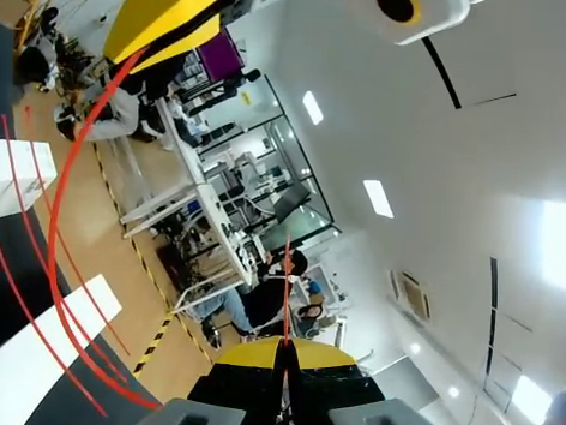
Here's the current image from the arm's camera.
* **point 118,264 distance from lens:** 1.46 metres.
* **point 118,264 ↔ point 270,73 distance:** 5.30 metres.
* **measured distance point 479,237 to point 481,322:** 1.08 metres.
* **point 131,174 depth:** 2.19 metres.
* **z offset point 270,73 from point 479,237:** 3.56 metres.
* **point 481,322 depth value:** 1.91 metres.
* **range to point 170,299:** 1.93 metres.
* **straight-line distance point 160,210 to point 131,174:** 0.50 metres.
